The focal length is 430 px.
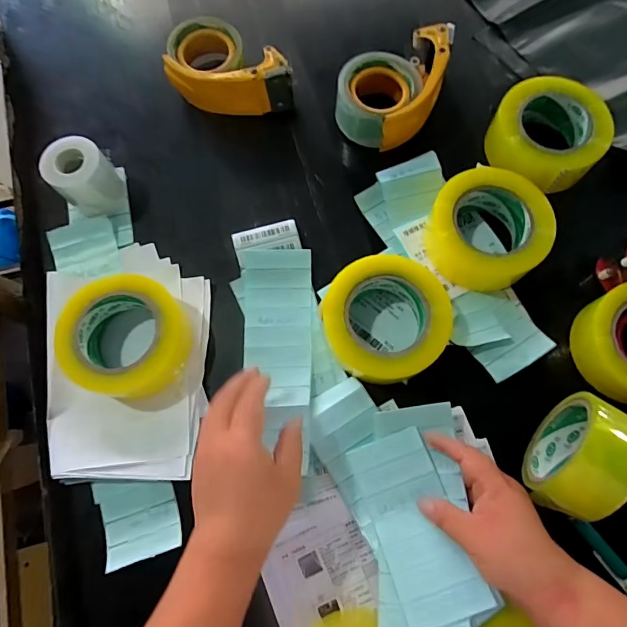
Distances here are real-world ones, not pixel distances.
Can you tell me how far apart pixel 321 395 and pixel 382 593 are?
0.613 ft

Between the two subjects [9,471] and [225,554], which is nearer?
[225,554]

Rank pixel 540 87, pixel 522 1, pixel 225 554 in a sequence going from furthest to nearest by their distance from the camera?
pixel 522 1 > pixel 540 87 > pixel 225 554

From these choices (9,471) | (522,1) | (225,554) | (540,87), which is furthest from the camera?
(522,1)

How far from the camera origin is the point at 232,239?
501mm

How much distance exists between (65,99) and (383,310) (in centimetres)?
53.0

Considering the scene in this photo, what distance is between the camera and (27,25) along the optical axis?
2.114ft

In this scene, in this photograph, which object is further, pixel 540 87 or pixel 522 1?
pixel 522 1

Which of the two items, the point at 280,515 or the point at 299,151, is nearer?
the point at 280,515

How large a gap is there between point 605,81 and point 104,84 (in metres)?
0.693

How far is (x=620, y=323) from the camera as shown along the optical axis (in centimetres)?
43.9

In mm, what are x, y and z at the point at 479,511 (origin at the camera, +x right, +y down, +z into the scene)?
(143, 171, 364)

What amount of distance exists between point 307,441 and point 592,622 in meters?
0.258

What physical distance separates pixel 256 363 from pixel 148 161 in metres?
0.308

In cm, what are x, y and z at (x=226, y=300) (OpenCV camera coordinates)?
(-10.0, -1.5, 49.4)

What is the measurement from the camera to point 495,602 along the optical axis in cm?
34.6

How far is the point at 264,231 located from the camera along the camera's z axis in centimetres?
50.4

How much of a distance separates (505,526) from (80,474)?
40.2 centimetres

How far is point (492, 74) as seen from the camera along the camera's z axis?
0.587 metres

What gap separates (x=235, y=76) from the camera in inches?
20.35

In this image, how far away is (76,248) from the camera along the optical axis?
20.84 inches

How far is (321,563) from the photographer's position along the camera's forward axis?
40.7 centimetres

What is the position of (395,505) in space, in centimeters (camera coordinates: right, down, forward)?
(7.9, 18.5, 40.7)
